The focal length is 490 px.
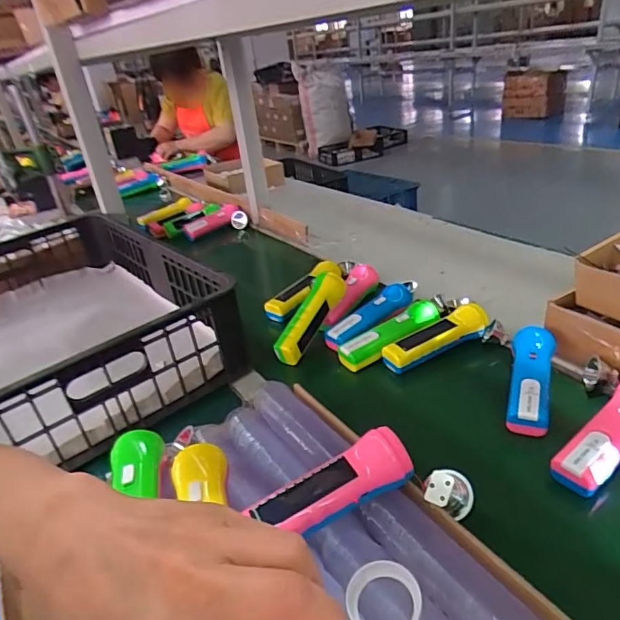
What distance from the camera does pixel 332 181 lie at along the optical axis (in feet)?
7.316

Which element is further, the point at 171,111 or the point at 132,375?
the point at 171,111

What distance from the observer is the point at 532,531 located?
48.9 cm

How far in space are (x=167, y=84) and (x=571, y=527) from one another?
2.752 m

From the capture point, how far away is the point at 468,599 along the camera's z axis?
0.360 m

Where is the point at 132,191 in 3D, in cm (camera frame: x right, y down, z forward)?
(-68.8, -46.0, 190.3)

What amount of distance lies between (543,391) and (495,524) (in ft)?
0.511

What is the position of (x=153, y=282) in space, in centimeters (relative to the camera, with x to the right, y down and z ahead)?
(-29.7, -5.1, 93.5)

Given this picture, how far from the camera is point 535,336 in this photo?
0.635m

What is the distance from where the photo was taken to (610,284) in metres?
0.588

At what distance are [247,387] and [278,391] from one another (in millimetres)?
119

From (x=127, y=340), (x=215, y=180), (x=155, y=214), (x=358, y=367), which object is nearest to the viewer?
(x=127, y=340)

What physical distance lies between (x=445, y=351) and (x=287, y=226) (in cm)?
56.7

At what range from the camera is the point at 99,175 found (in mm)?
1050

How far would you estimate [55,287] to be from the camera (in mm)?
1051

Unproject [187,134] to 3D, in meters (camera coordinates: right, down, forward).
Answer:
(-0.662, -0.950, 2.664)

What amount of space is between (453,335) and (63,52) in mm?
883

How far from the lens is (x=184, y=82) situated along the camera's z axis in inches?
102.60

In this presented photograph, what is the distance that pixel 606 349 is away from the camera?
607 mm

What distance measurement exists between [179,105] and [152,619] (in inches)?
106.04

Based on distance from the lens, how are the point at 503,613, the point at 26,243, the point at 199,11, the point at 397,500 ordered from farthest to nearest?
the point at 26,243, the point at 199,11, the point at 397,500, the point at 503,613

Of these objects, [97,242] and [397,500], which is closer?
[397,500]

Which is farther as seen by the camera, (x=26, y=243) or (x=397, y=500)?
(x=26, y=243)
